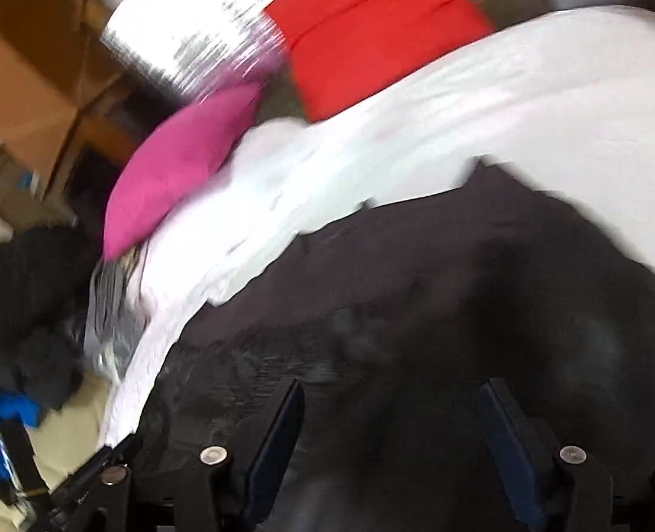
Prompt: Work out which of the point at (91, 245) and the point at (316, 82) is closer to the camera.
Response: the point at (316, 82)

Prompt: How far back from the lens is the point at (174, 165)?
Response: approximately 57.6 centimeters

Prompt: Which of the point at (426, 139) and the point at (320, 76) is at the front, depth-wise?
Response: the point at (426, 139)

Prompt: Identify whichever of the point at (110, 430) and the point at (391, 91) lies farther from the camera.
Response: the point at (110, 430)

Prompt: Distance from the point at (91, 245) to the point at (316, 82)?
Response: approximately 65.4 centimeters

Prompt: What is the distance between the point at (110, 430) and the point at (391, 91), measured point to point?
Response: approximately 85.6 centimeters

